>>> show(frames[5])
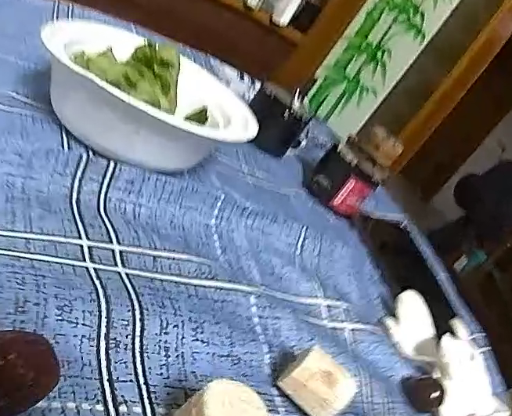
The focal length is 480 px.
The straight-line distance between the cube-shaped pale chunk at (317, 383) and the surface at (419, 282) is 23 centimetres.
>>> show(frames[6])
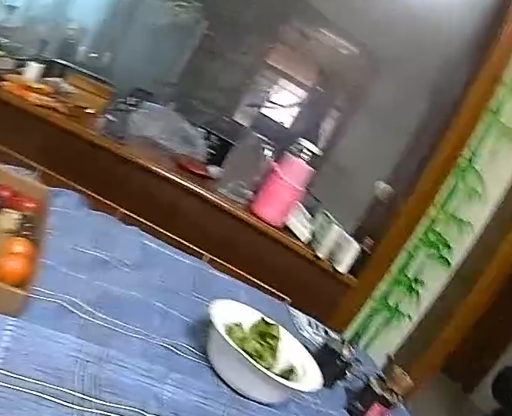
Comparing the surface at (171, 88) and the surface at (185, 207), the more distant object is the surface at (171, 88).
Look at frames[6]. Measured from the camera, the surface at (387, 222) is 103 centimetres away.
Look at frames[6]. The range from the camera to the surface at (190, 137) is 116 centimetres.
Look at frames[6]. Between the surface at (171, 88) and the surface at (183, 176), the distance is 26 centimetres.
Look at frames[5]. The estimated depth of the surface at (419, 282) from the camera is 40 centimetres.
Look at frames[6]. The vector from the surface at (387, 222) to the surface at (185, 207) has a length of 44 centimetres.
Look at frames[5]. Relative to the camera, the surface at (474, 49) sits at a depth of 78 centimetres.
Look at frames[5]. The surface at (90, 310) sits 18 centimetres from the camera.
